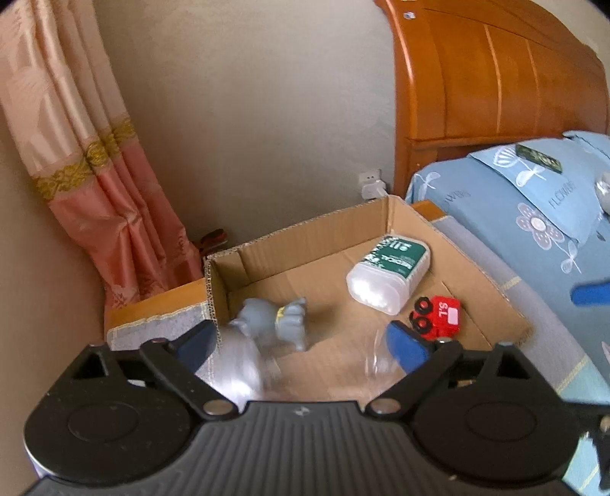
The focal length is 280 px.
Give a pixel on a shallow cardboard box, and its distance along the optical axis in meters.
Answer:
(305, 233), 0.339 meters

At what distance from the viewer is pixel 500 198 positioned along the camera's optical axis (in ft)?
1.94

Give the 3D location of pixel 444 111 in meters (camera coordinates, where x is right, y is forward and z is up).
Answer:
(0.396, 0.642, 0.399)

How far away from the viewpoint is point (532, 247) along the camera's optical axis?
469mm

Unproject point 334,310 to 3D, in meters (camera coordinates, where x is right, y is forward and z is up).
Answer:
(0.036, 0.306, -0.061)

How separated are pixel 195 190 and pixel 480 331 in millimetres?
831

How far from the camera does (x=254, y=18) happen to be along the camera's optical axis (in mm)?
545

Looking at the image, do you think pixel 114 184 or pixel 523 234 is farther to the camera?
pixel 523 234

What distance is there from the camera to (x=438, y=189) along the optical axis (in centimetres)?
65.8

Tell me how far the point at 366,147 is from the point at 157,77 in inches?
27.20

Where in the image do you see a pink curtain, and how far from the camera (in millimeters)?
(76, 153), 350 millimeters

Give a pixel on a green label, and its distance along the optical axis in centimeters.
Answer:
(389, 265), 28.1 centimeters

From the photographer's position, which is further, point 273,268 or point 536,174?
point 536,174

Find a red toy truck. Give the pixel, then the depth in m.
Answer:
[436, 317], 0.243 m

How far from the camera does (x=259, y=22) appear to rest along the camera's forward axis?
557 mm

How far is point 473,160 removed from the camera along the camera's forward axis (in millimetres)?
714

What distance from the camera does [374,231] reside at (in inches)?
14.92

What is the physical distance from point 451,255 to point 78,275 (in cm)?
70.3

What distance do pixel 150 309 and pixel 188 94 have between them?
1.949 ft

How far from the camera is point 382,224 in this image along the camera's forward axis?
0.38 m

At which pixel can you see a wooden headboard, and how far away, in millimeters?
[495,69], 593 millimeters

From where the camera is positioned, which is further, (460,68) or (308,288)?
(460,68)

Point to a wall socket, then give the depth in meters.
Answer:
(368, 175), 0.960 meters
